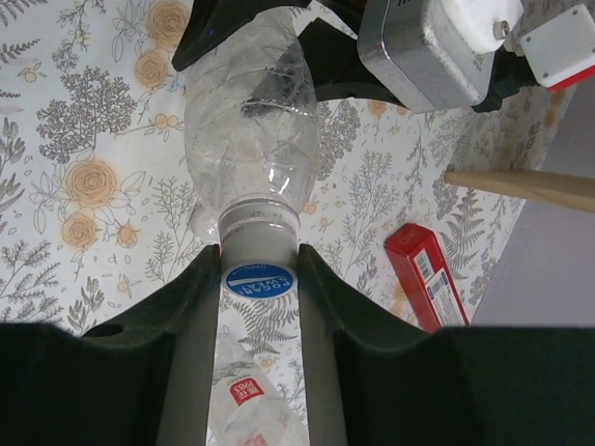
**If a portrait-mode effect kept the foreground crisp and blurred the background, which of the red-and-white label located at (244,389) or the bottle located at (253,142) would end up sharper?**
the bottle

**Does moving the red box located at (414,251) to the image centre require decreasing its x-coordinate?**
yes

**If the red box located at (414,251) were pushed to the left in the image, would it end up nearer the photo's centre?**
yes

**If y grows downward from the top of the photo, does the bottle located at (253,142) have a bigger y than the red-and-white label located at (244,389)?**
no

